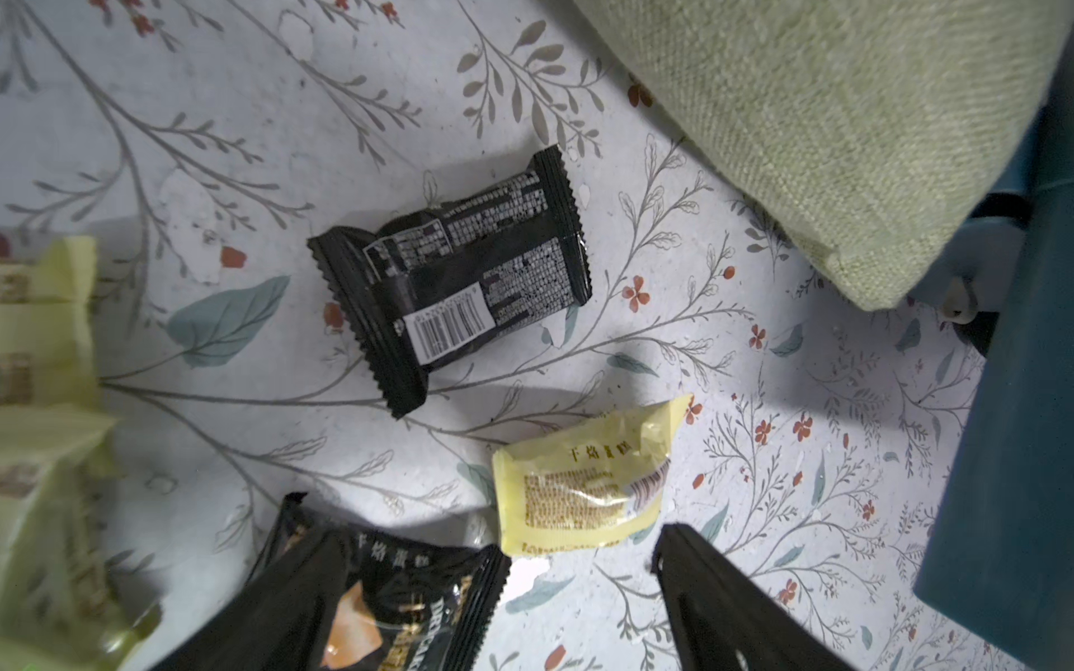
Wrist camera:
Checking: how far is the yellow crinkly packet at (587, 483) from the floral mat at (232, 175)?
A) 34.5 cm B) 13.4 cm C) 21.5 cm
B

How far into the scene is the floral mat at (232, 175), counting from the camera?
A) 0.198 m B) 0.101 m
B

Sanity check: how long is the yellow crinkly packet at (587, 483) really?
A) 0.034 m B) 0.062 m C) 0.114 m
B

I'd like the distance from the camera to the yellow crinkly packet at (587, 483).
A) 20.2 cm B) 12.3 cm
B

